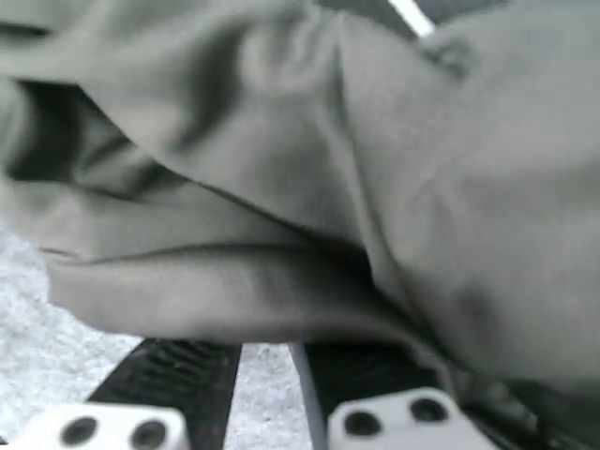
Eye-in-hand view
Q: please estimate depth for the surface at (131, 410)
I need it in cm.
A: 7.5 cm.
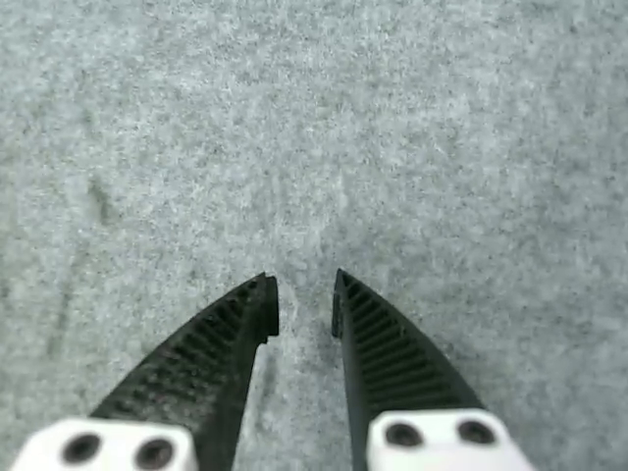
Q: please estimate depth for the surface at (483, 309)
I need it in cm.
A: 13.9 cm.
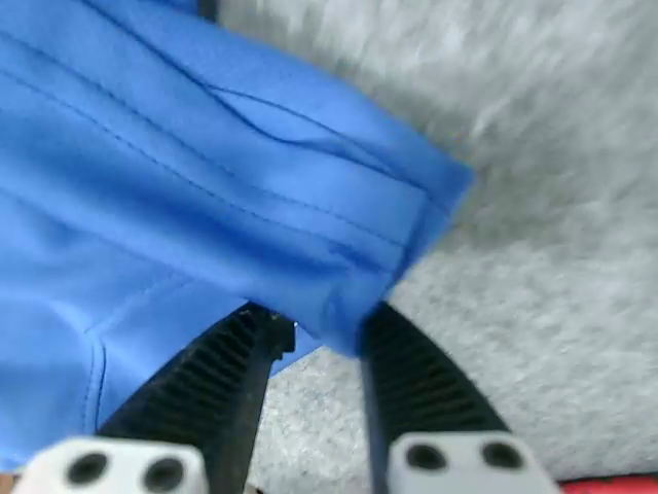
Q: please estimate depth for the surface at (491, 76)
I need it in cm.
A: 10.4 cm.
